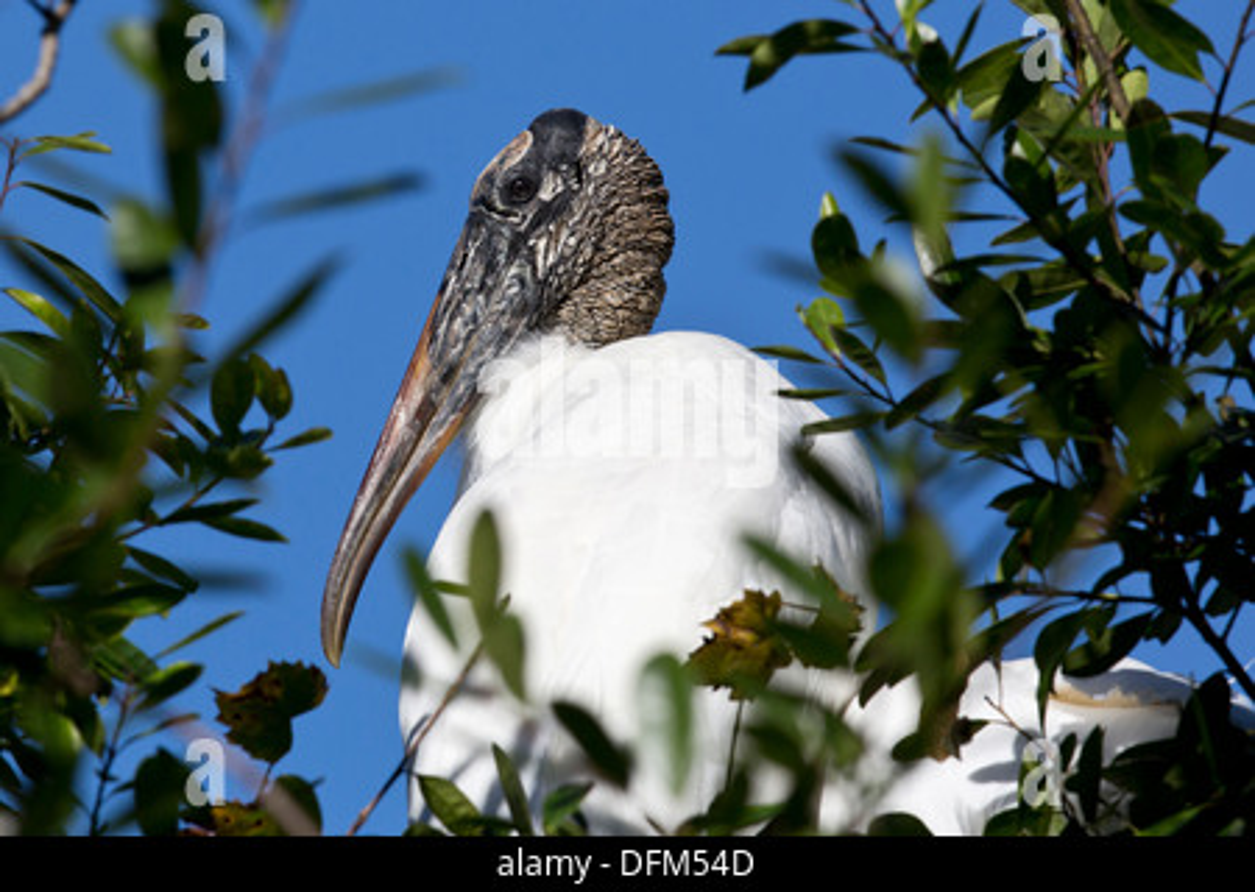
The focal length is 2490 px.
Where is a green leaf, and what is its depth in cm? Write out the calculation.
Pixel: (787, 45)
Opposite edges: (718, 54), (857, 29)
Apparent size = √((857 − 718)² + (54 − 29)²) = 141 px
Real size ≈ 6.3 cm
Depth = focal length × real size / apparent size = 2490 × 6.3 / 141 = 111.3 cm
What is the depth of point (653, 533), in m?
1.449
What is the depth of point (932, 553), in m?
0.885
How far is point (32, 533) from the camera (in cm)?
94.3
